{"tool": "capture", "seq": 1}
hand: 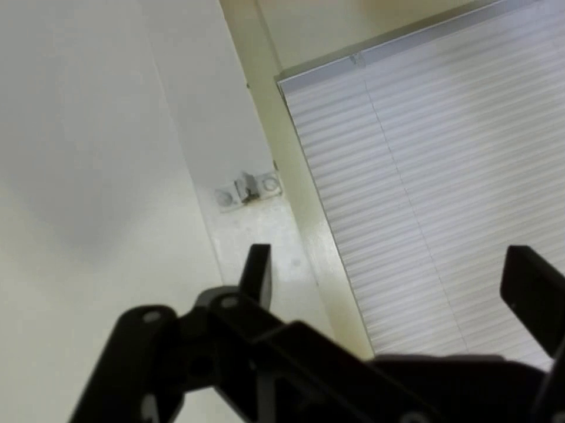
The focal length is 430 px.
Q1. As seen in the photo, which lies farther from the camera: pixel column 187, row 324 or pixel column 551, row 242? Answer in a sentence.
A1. Pixel column 551, row 242 is the more distant one.

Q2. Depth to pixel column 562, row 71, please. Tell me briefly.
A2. Somewhere near 75.0 centimetres.

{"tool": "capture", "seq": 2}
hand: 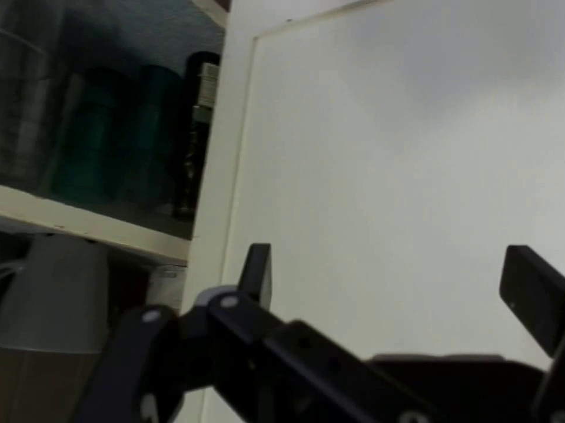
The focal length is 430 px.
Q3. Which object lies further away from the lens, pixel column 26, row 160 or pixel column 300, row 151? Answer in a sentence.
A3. Pixel column 26, row 160 sits farther back.

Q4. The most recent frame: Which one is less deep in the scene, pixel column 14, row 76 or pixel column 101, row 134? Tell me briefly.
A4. Pixel column 14, row 76, by the look of it.

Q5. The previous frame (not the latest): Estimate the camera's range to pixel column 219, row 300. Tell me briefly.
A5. Close to 11.5 centimetres.

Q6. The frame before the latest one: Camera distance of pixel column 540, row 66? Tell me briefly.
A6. 75.3 centimetres.

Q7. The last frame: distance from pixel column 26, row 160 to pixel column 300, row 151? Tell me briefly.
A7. About 35.7 centimetres apart.

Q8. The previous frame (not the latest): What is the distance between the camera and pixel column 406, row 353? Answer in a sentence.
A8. It's about 69.1 centimetres away.

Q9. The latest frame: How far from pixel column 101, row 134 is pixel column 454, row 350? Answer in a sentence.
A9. I'd say 51.3 centimetres.

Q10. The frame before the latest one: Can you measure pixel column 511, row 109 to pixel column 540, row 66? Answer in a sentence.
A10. It comes to 10.1 centimetres.

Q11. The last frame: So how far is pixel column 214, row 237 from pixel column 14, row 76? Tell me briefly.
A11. Straight line: 30.9 centimetres.

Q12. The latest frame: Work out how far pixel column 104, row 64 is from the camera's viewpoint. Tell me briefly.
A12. Roughly 64.5 centimetres from the viewpoint.

